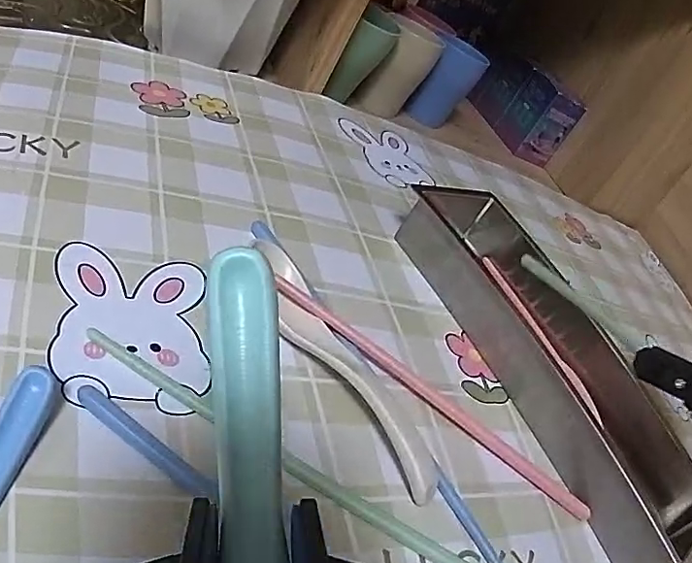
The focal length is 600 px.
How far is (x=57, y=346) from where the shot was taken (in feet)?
0.72

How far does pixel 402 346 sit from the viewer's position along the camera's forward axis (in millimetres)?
325

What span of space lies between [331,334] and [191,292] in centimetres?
7.0

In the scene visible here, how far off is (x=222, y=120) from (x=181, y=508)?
0.30 m

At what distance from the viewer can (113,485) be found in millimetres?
190

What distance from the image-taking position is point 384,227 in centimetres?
41.1

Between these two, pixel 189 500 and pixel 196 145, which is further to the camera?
pixel 196 145

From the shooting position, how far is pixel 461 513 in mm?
257

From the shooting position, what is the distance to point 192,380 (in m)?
0.24

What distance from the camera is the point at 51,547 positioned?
0.16 metres

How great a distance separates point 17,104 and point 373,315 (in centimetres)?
25.5

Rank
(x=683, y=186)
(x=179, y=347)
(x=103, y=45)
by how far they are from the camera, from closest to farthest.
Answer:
(x=179, y=347) → (x=103, y=45) → (x=683, y=186)

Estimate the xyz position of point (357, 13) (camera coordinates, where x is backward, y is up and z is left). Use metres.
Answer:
(-0.480, 0.231, -0.017)

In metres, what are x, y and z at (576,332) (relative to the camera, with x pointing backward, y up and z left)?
(-0.397, -0.031, -0.162)

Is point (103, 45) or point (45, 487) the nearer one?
point (45, 487)

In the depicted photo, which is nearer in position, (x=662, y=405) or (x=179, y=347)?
(x=179, y=347)

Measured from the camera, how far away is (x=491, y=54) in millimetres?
836

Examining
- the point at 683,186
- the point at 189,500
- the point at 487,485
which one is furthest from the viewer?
the point at 683,186

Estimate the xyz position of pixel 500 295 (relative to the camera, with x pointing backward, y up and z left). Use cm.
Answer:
(-34.1, -0.7, -9.0)

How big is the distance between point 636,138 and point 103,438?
28.04 inches

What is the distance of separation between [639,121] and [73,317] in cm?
70.3

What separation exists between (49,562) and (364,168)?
37.0cm

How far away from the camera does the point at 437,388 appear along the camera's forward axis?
31.5 cm
